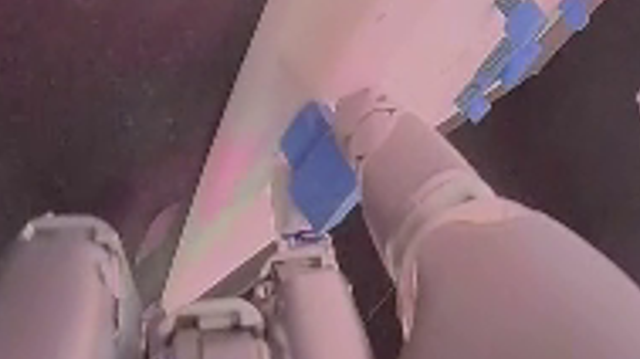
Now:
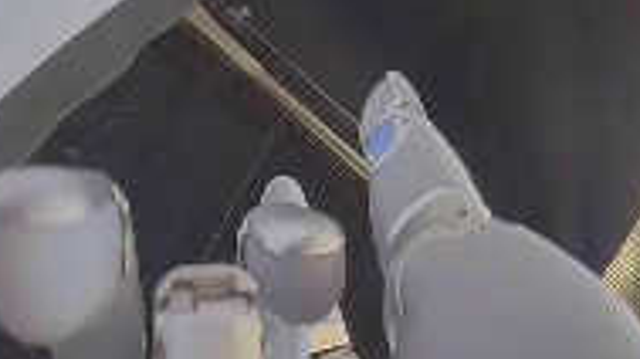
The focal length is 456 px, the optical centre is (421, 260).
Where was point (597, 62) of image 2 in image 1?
out of view
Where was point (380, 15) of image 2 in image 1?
[534, 173]
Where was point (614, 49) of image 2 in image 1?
out of view
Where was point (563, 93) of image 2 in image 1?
out of view
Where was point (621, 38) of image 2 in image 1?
out of view
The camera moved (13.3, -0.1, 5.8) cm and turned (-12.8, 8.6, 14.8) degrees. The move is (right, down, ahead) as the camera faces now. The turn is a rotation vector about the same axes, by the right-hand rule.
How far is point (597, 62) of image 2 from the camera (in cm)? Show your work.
In image 1: out of view, so can't triangulate
Estimated depth: about 114.5 cm
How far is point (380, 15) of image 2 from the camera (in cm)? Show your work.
In image 1: (534, 173)
Lens distortion: too large to triangulate
Estimated depth: about 103.1 cm
